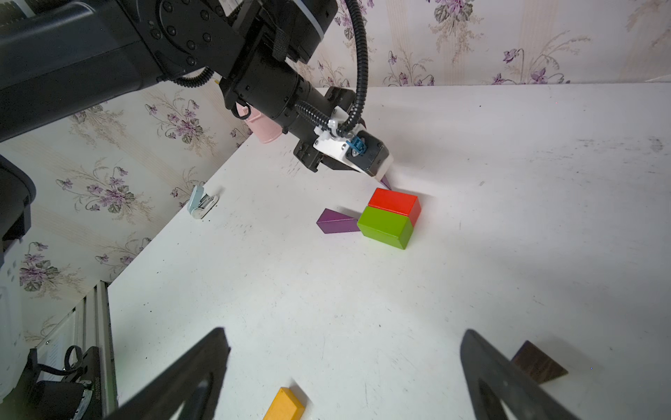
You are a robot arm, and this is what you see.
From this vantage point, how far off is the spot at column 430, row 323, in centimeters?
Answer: 23.6 cm.
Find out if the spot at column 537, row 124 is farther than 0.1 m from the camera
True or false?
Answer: True.
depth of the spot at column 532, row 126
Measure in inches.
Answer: 12.2 in.
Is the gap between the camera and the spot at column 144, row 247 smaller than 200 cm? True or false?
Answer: True.
